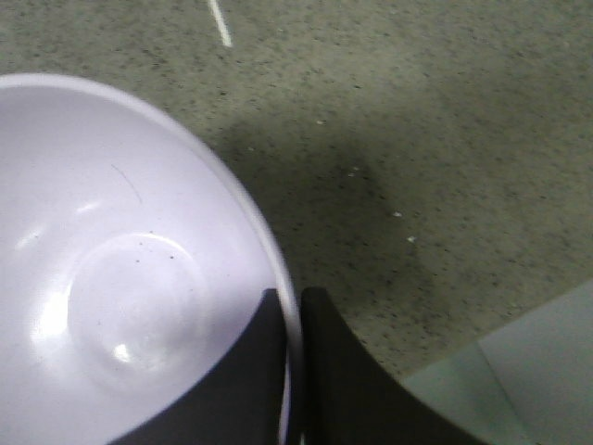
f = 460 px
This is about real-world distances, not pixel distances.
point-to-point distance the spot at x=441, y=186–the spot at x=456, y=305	73mm.
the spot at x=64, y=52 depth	311mm.
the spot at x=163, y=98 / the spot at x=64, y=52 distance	76mm.
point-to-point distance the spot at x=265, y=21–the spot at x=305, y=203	132mm.
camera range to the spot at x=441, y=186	292mm.
